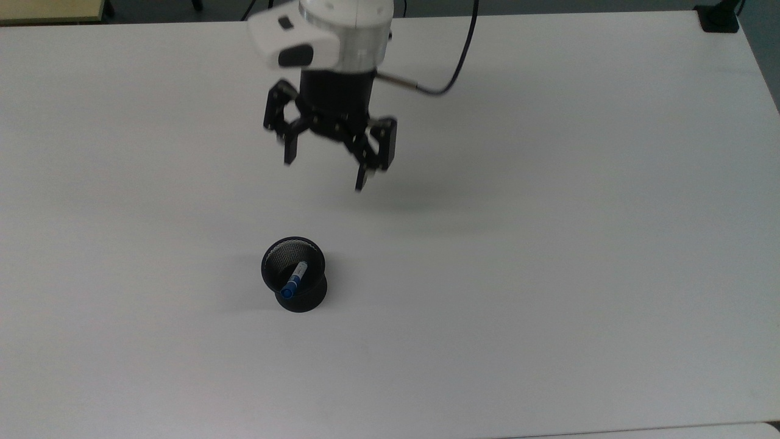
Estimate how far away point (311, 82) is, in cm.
53.3
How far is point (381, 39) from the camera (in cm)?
50.3
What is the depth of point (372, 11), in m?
0.471
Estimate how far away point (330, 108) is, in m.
0.543
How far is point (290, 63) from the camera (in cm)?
48.4
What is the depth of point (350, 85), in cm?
52.8
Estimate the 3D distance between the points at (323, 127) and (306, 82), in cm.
6.8
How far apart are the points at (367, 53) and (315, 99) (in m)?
0.074
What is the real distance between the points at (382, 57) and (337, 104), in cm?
6.4
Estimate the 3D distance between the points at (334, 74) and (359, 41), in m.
0.047
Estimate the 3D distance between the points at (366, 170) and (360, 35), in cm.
17.1
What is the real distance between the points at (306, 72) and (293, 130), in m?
0.089
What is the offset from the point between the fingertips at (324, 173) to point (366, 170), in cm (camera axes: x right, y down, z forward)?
5.3, 0.0, -4.1
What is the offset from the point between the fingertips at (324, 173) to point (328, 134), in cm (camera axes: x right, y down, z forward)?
1.2, -3.8, -5.7
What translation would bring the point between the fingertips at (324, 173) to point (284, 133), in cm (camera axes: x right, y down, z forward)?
-4.1, -4.2, -3.9
